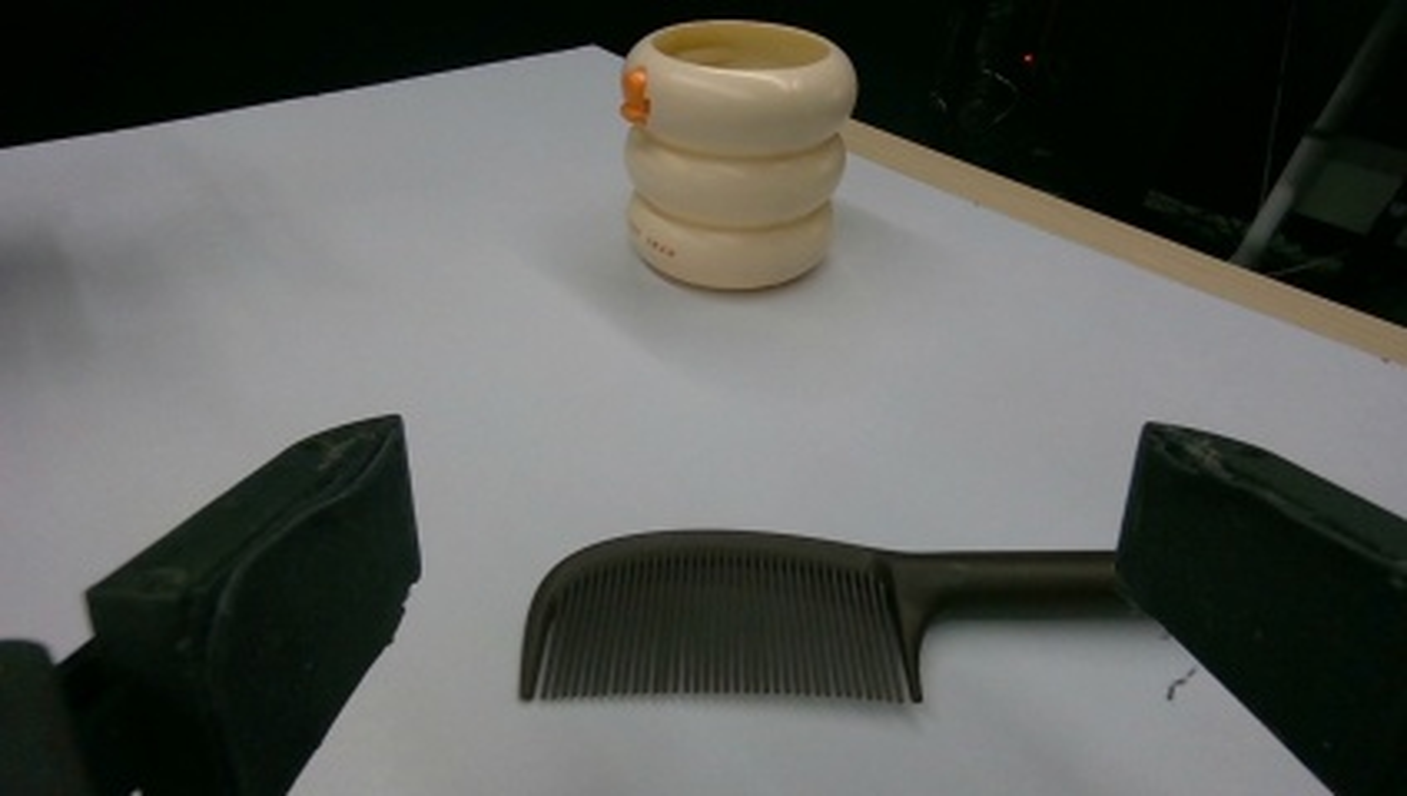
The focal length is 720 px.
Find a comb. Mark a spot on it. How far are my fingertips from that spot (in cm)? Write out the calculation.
Where the fingertips would meet: at (758, 452), depth ≈ 11.2 cm
Comb: at (675, 611), depth ≈ 20.2 cm
Ahead = object depth - fingertip depth = 20.2 - 11.2 = 9.0 cm
Right of the fingertips ≈ -1.6 cm
Down from the fingertips ≈ 5.2 cm
Straight-line distance = √(ahead² + right² + down²) = √(9.0² + (-1.6)² + 5.2²) = 10.5 cm
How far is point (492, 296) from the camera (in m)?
0.332
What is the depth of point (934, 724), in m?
0.185
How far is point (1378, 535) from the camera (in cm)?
6.2
